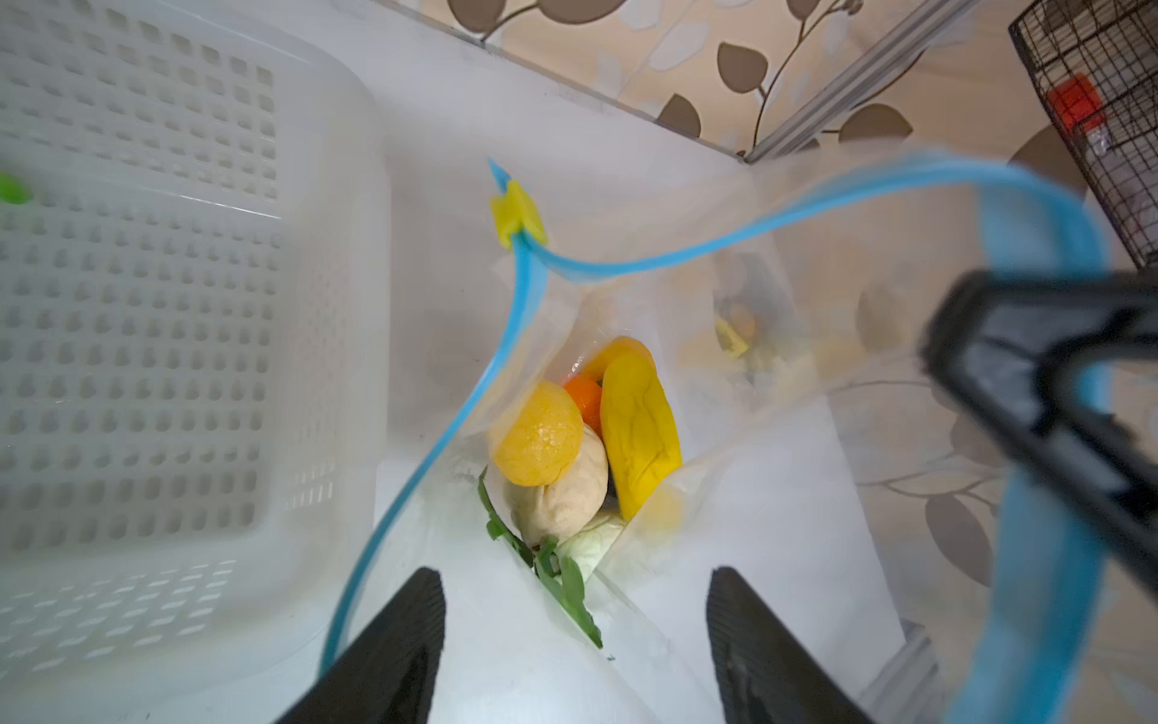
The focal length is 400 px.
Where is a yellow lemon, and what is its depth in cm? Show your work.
Position in the image: (537, 450)
Edge pixels: (515, 420), (574, 460)
Size in pixels = √((574 - 515)² + (460 - 420)²) = 71 px
Actual size ≈ 3.9 cm
Distance = focal length · actual size / size in pixels = 400 · 3.9 / 71 = 22.0 cm
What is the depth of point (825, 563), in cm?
48.6
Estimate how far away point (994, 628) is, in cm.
12.1
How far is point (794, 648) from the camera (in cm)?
6.8
